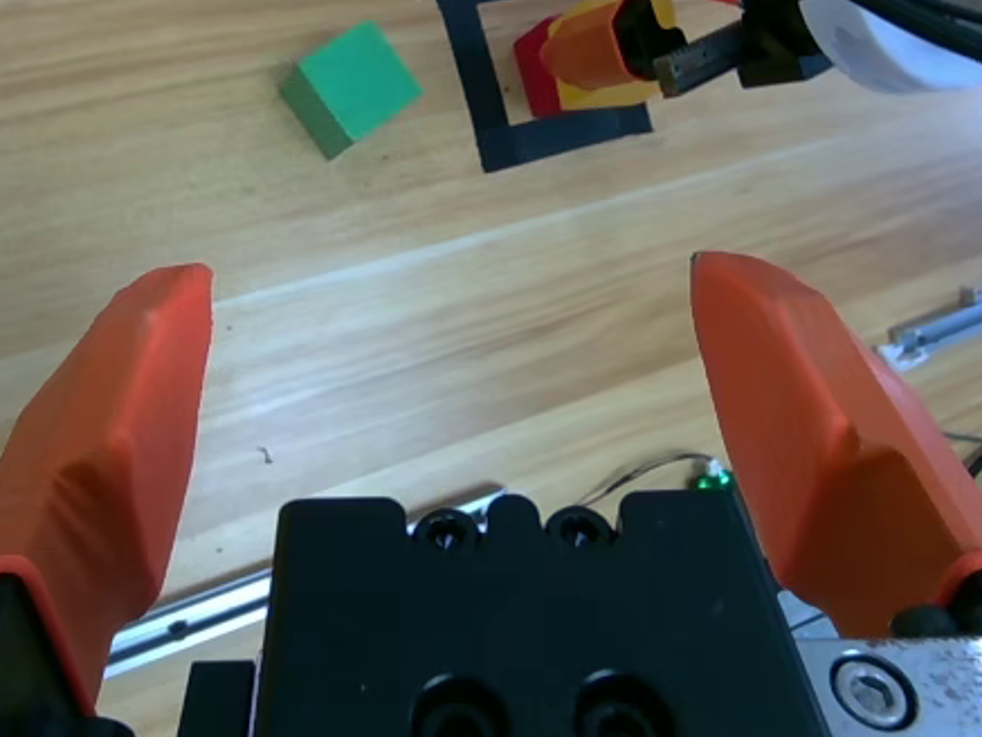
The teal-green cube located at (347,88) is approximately 5 cm in width.
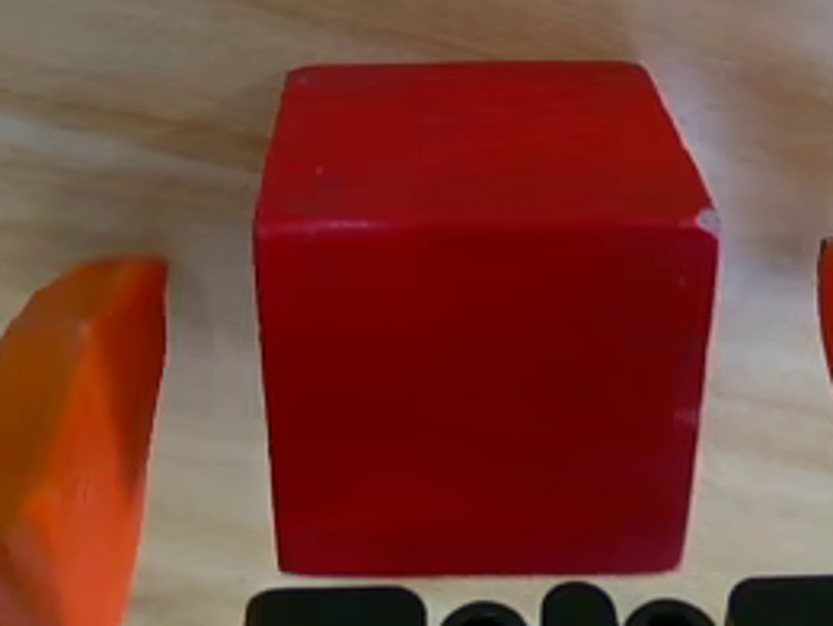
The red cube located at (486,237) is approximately 4 cm in width.
